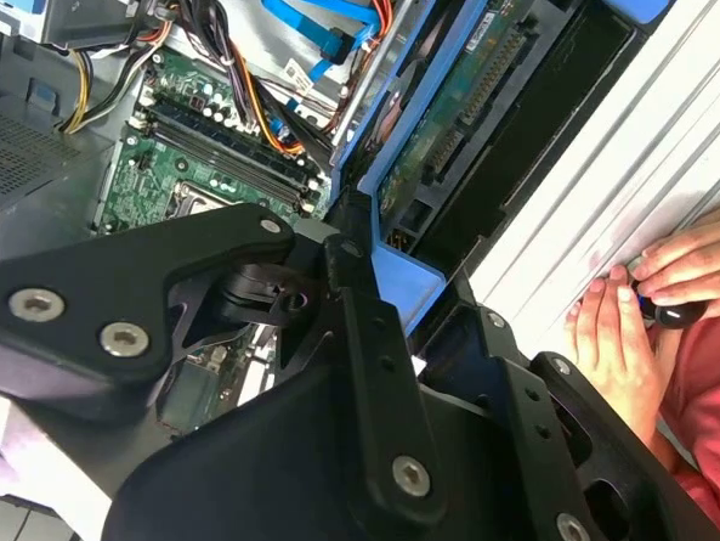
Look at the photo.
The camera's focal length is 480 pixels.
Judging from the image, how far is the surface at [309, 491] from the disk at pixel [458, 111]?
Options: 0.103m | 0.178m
0.103m
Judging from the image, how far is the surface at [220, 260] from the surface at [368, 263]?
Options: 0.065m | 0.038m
0.038m
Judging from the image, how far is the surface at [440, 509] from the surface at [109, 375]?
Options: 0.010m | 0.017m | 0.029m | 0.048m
0.048m
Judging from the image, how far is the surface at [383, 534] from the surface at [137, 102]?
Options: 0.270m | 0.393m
0.393m
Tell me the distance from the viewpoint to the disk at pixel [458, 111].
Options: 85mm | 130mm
130mm
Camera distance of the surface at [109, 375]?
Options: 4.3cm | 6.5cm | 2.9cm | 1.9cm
6.5cm
